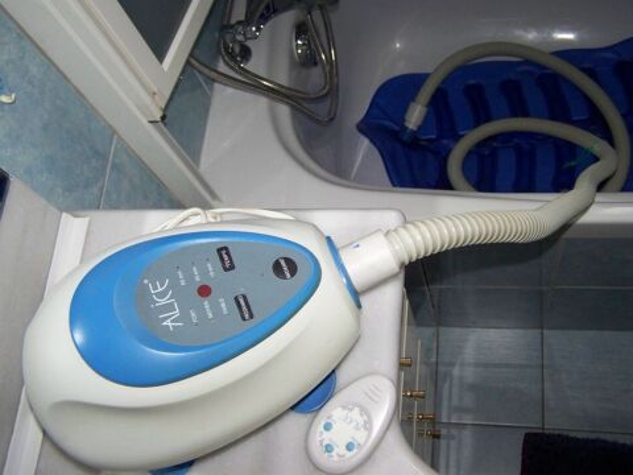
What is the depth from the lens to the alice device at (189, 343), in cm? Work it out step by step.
Opposite edges: (34, 413), (338, 260)
True span across the line of sight ≈ 26.2 cm
Apparent span = sqrt((338 - 34)^2 + (413 - 260)^2) = 340 px
Focal length ≈ 690 px
Depth = focal length * true span / apparent span = 690 * 26.2 / 340 = 53.2 cm
